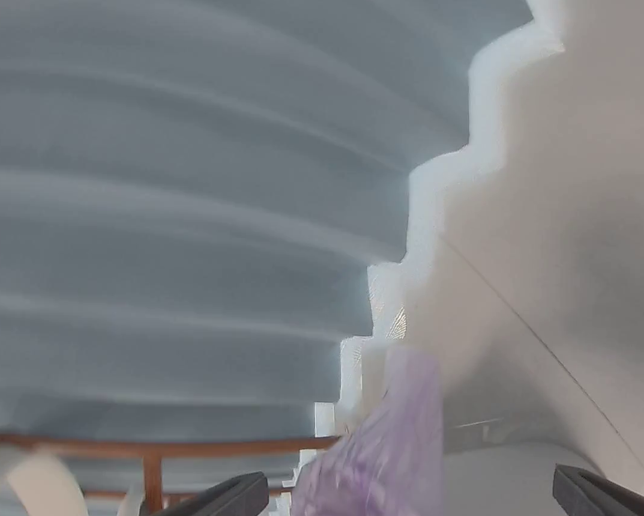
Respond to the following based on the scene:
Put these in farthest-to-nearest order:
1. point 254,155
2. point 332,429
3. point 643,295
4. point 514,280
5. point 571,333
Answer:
point 332,429, point 254,155, point 514,280, point 571,333, point 643,295

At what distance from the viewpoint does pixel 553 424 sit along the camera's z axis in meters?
0.22

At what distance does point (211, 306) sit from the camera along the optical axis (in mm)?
460

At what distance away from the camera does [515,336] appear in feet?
0.96

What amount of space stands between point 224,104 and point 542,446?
54.6cm

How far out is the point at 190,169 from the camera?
1.233 feet

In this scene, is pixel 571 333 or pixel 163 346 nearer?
pixel 571 333

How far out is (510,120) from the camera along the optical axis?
349 millimetres

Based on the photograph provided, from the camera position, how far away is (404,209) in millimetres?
481

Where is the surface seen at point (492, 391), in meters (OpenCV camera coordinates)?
(0.198, 0.155, 0.305)

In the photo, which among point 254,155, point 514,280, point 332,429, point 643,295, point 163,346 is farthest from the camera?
point 332,429

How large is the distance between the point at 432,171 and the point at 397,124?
115 millimetres

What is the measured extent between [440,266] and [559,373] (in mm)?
234

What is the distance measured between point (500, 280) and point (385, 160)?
0.26 meters

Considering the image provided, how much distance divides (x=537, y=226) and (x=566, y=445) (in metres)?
0.24

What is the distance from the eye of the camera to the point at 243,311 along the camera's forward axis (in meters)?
0.47

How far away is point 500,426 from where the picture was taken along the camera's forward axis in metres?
0.28

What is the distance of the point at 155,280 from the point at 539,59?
0.59 meters

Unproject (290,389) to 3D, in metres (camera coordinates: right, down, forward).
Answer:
(-0.072, 0.259, 0.601)

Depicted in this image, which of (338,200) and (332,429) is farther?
(332,429)

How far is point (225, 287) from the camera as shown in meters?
0.47

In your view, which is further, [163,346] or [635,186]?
[163,346]

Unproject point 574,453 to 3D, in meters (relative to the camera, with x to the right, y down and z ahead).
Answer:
(0.235, 0.181, 0.190)
